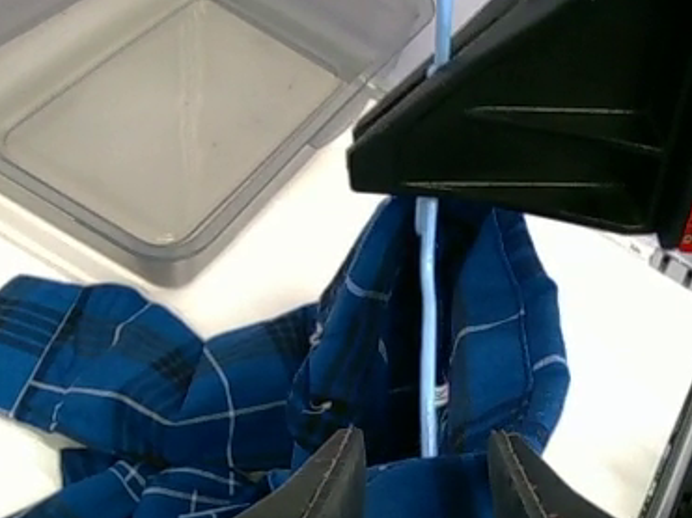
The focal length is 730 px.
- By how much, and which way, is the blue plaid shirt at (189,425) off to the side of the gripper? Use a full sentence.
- The side-to-side move that centers the gripper on the blue plaid shirt at (189,425) is 16.5 centimetres to the left.
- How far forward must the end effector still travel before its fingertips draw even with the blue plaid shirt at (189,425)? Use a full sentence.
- Projected onto the approach axis, the distance from the fingertips to the blue plaid shirt at (189,425) comes to 19.6 centimetres.
